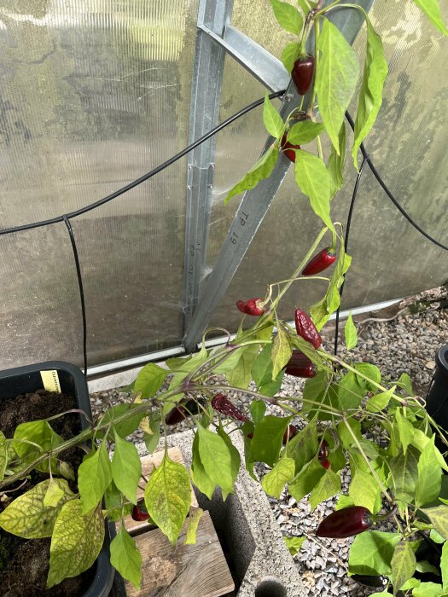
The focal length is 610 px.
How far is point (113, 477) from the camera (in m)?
0.635
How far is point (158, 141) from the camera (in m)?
1.050
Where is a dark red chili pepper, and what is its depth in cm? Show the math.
Pixel: (345, 523)
Edges: (316, 532), (370, 515)
Span in pixels = √((370 - 316)² + (532 - 515)²) = 57 px
Real span ≈ 6.8 cm
Depth = focal length · real span / span in pixels = 610 · 6.8 / 57 = 72.8 cm
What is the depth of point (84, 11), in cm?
87.3
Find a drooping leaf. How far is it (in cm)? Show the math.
Pixel: (369, 88)
Edges: (357, 166), (367, 16)
Span in pixels = √((367 - 357)² + (166 - 16)²) = 150 px
Real span ≈ 13.6 cm
Depth = focal length · real span / span in pixels = 610 · 13.6 / 150 = 55.3 cm
